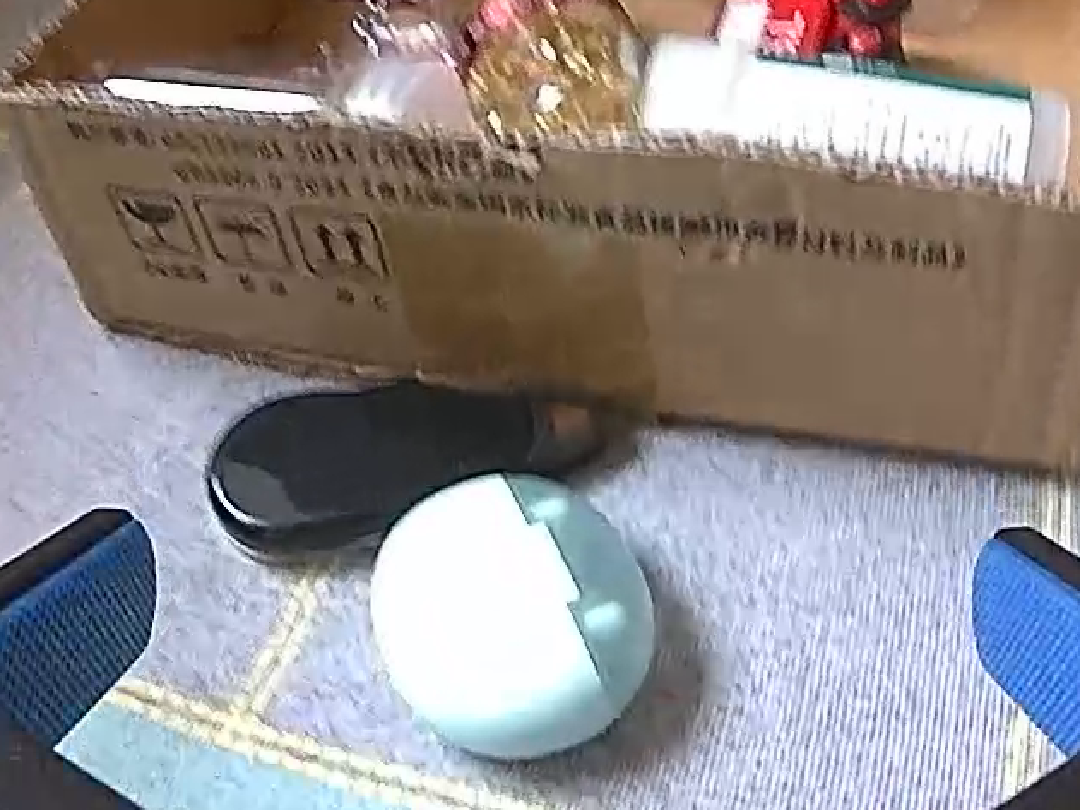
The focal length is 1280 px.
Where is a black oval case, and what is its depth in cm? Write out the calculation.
Location: (370, 454)
Endpoints: (206, 484), (604, 440)
Span in pixels = √((604 − 206)² + (484 − 440)²) = 400 px
Physical span ≈ 8.8 cm
Distance from the camera = focal length × physical span / span in pixels = 1280 × 8.8 / 400 = 28.2 cm
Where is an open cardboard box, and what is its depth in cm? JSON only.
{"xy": [611, 259], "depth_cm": 25.0}
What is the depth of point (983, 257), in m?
0.223
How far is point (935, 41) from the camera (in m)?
0.362
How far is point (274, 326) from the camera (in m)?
0.298
